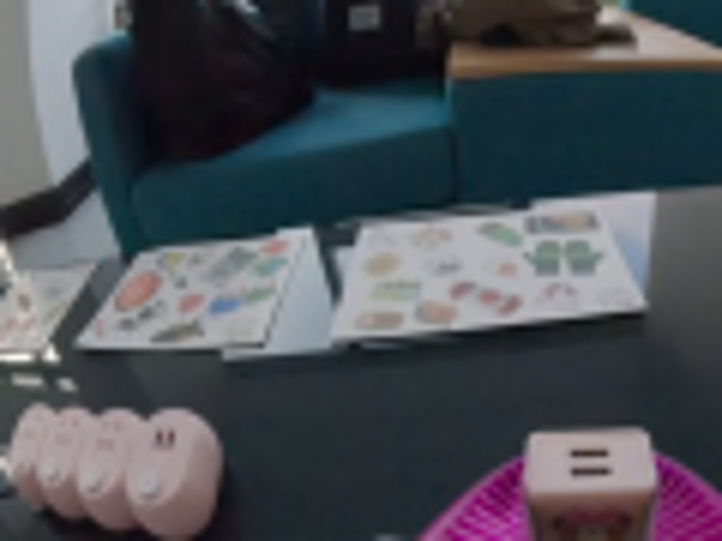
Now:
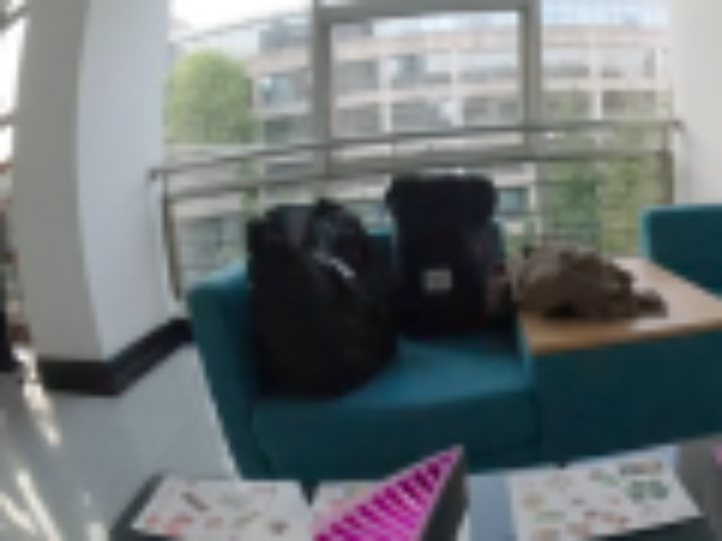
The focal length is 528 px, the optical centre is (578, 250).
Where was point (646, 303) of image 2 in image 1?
[611, 35]
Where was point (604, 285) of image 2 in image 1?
[555, 3]
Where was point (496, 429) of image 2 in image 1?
[403, 182]
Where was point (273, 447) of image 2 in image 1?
[150, 218]
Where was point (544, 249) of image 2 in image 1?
out of view
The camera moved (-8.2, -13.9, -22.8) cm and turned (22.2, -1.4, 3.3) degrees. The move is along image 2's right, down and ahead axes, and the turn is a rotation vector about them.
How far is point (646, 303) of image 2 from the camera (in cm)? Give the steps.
Same point in image 1: (611, 35)
Lens distortion: too large to triangulate
Depth ≈ 114.5 cm
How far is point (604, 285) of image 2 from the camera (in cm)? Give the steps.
Same point in image 1: (555, 3)
Lens distortion: too large to triangulate
Depth ≈ 110.3 cm
